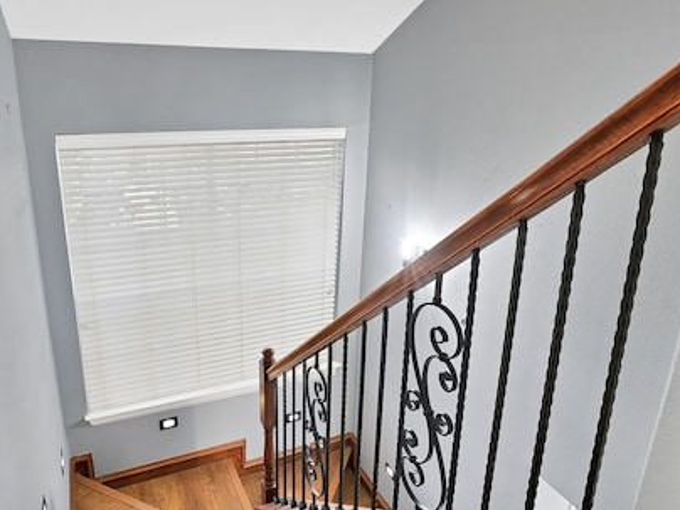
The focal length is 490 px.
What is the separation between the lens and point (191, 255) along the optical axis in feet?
11.4

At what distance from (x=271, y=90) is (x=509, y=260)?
6.28 feet

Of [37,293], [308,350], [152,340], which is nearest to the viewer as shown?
[308,350]

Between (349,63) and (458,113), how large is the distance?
1.12 metres

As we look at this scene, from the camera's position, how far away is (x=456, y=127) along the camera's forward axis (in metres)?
2.80

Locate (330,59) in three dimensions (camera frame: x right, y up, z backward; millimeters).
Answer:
(-79, 1382, -3459)

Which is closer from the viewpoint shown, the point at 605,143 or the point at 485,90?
the point at 605,143

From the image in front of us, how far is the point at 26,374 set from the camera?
2.11 m

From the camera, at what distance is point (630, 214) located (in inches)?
75.8

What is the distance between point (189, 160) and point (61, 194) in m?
0.84

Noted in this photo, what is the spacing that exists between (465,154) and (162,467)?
336 centimetres

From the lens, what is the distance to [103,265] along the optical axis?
10.6 feet

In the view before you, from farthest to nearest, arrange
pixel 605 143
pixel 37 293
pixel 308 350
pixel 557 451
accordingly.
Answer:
pixel 37 293, pixel 557 451, pixel 308 350, pixel 605 143

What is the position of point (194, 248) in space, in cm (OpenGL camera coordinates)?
(-106, 5, -346)

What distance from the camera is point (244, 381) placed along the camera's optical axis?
4.05 metres

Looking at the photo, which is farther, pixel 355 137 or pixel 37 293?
pixel 355 137

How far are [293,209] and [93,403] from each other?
6.89ft

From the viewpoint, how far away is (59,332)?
326cm

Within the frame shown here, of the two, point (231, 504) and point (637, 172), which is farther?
point (231, 504)

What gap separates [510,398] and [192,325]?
2.27 m

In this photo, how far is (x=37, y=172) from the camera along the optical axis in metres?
2.83

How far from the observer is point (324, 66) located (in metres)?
3.45

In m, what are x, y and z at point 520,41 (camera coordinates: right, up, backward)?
(0.81, 0.97, -2.33)
